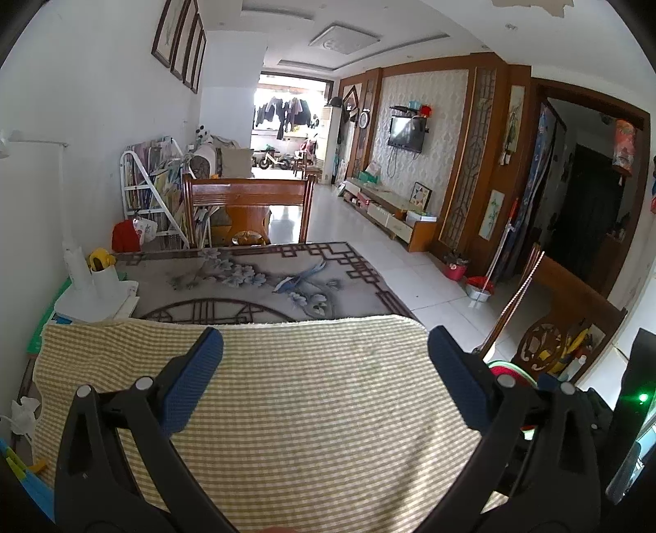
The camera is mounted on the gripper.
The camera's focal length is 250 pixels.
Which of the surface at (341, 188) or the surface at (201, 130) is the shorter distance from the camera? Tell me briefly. The surface at (201, 130) is closest.
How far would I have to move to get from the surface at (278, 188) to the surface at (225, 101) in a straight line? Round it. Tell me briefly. Estimated: 10 ft.
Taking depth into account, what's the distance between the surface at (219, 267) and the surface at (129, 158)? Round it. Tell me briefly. Estimated: 2 ft.
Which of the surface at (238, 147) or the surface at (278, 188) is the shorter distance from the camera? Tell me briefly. The surface at (278, 188) is closest.
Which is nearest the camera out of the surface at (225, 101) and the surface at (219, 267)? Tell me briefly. Should be the surface at (219, 267).
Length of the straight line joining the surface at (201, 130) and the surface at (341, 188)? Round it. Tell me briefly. I'd say 8 ft.
